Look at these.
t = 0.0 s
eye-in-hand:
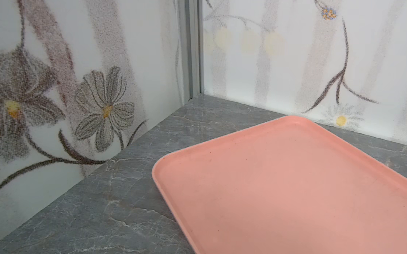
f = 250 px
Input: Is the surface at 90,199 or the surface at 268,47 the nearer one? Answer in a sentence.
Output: Looking at the surface at 90,199 and the surface at 268,47, what sits nearer the lens is the surface at 90,199.
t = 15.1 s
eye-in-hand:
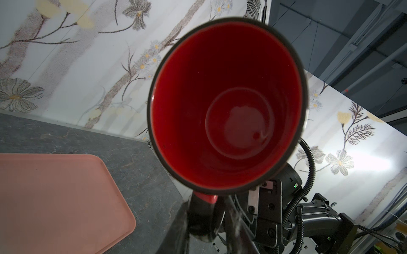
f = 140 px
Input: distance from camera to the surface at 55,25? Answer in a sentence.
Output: The distance between the lens and the surface at 55,25 is 37.1 cm.
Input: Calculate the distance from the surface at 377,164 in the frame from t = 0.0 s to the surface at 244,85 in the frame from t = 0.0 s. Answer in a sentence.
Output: The actual distance between the surface at 377,164 in the frame from t = 0.0 s and the surface at 244,85 in the frame from t = 0.0 s is close to 29.5 cm.
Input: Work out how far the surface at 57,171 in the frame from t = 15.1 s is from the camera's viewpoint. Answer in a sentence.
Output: The z-distance from the camera to the surface at 57,171 in the frame from t = 15.1 s is 36.1 cm.
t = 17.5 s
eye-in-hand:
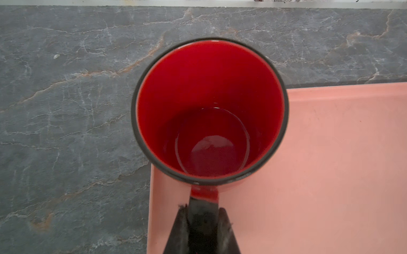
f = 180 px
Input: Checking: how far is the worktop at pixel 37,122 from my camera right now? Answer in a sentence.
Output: The camera sees the worktop at pixel 37,122 at a depth of 19.3 cm.
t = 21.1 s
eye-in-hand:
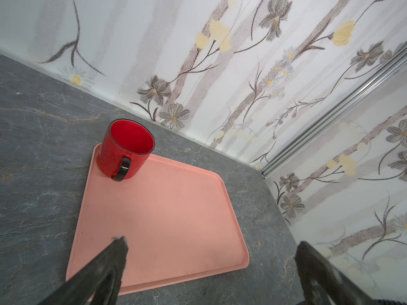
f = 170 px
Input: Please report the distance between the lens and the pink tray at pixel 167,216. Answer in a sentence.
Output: The pink tray at pixel 167,216 is at a depth of 37.4 cm.
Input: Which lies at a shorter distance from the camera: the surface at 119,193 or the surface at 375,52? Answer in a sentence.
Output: Of the surface at 119,193 and the surface at 375,52, the one in front from the camera's view is the surface at 119,193.
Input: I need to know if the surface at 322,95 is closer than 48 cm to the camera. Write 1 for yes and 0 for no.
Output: 0
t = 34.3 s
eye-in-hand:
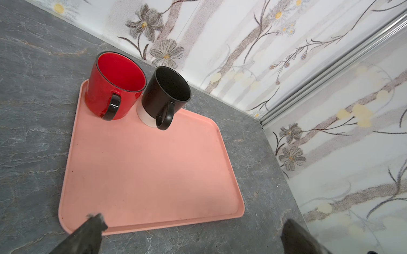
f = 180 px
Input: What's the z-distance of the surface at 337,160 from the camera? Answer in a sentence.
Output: The surface at 337,160 has a depth from the camera of 70.5 cm.
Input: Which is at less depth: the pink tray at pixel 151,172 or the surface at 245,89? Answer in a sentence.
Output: In this photo, of the pink tray at pixel 151,172 and the surface at 245,89, the one closer to the camera is the pink tray at pixel 151,172.
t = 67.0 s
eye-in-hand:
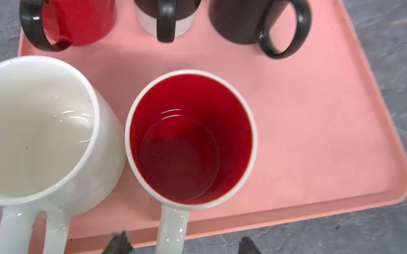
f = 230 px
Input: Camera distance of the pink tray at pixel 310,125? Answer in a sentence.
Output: In this image, the depth of the pink tray at pixel 310,125 is roughly 26.3 cm.
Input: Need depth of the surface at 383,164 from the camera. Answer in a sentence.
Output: The distance between the lens and the surface at 383,164 is 26.8 cm.
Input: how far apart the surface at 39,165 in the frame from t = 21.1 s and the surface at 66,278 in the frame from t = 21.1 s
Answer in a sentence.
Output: A straight line from the surface at 39,165 in the frame from t = 21.1 s to the surface at 66,278 in the frame from t = 21.1 s would be 17.5 cm long.
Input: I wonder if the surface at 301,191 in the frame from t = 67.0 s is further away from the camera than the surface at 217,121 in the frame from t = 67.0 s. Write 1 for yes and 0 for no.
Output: 1
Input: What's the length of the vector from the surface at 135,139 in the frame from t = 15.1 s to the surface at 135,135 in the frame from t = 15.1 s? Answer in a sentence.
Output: The 3D distance between the surface at 135,139 in the frame from t = 15.1 s and the surface at 135,135 in the frame from t = 15.1 s comes to 2.5 cm.
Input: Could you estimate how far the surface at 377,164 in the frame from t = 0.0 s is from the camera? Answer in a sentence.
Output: The depth of the surface at 377,164 in the frame from t = 0.0 s is 29.6 cm.
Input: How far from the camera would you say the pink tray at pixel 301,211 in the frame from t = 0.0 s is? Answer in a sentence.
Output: From the lens, the pink tray at pixel 301,211 in the frame from t = 0.0 s is about 25.4 cm away.
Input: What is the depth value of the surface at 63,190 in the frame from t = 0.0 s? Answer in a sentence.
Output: Judging by eye, the surface at 63,190 in the frame from t = 0.0 s is 35.7 cm from the camera.
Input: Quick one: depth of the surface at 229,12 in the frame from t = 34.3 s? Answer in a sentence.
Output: From the lens, the surface at 229,12 in the frame from t = 34.3 s is about 52.8 cm away.
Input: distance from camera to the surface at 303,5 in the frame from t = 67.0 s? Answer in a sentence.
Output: The range from the camera to the surface at 303,5 in the frame from t = 67.0 s is 20.3 cm.
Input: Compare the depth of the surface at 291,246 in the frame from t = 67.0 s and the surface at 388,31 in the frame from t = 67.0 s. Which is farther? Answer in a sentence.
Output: Of the surface at 291,246 in the frame from t = 67.0 s and the surface at 388,31 in the frame from t = 67.0 s, the more distant from the viewpoint is the surface at 388,31 in the frame from t = 67.0 s.
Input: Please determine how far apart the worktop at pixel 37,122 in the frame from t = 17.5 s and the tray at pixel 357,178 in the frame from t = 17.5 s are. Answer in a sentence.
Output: A string stretched from the worktop at pixel 37,122 in the frame from t = 17.5 s to the tray at pixel 357,178 in the frame from t = 17.5 s would measure 32.8 cm.
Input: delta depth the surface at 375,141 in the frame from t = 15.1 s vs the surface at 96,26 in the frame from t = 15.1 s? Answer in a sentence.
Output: From the viewpoint, the surface at 375,141 in the frame from t = 15.1 s is farther than the surface at 96,26 in the frame from t = 15.1 s by approximately 22.5 cm.
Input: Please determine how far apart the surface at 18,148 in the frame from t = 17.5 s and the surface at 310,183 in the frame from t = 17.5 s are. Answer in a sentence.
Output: The distance from the surface at 18,148 in the frame from t = 17.5 s to the surface at 310,183 in the frame from t = 17.5 s is 28.9 cm.
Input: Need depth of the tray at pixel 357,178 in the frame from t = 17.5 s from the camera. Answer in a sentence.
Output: In camera coordinates, the tray at pixel 357,178 in the frame from t = 17.5 s has a depth of 17.2 cm.
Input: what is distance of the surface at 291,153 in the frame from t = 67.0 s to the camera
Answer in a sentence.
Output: From where the picture was taken, the surface at 291,153 in the frame from t = 67.0 s is about 24.9 cm away.
